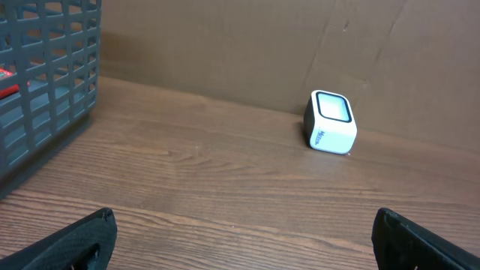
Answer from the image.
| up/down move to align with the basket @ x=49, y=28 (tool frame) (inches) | up 2.4 |
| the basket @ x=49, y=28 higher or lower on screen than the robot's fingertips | higher |
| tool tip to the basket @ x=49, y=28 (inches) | 11.5 |
